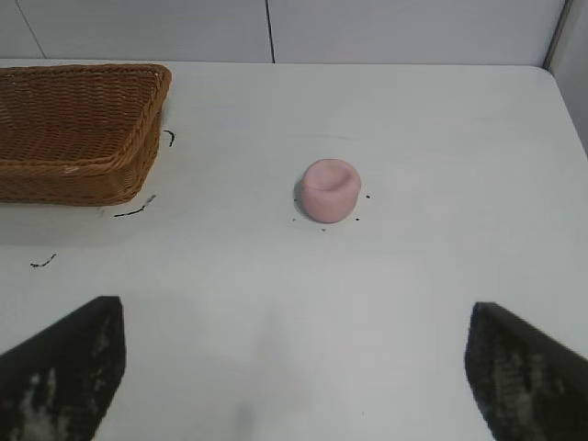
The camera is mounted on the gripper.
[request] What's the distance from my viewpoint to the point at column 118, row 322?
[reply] 0.117 metres.
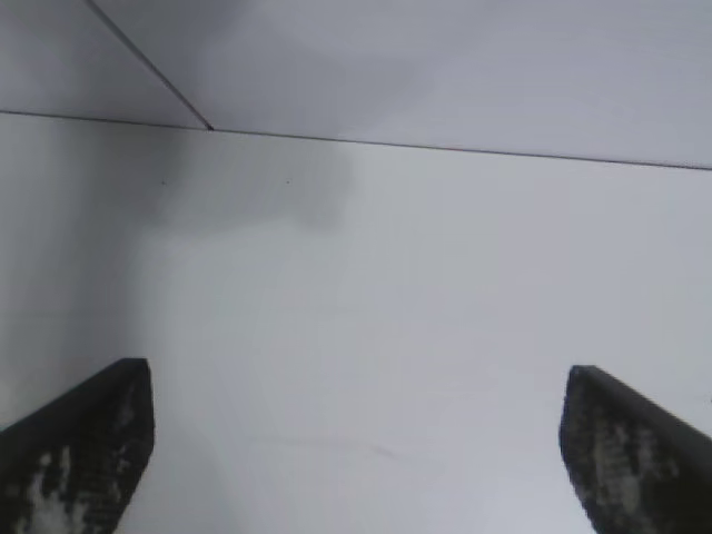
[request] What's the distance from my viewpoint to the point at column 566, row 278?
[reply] 0.327 metres.
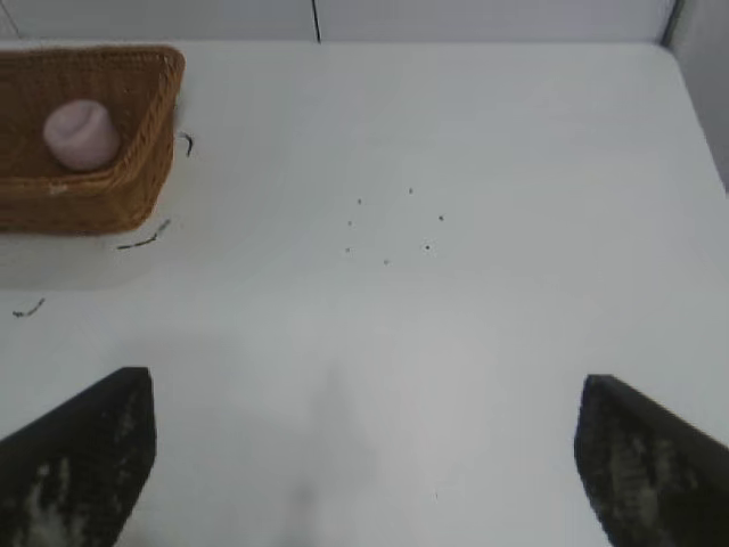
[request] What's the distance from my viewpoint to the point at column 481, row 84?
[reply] 0.624 metres.
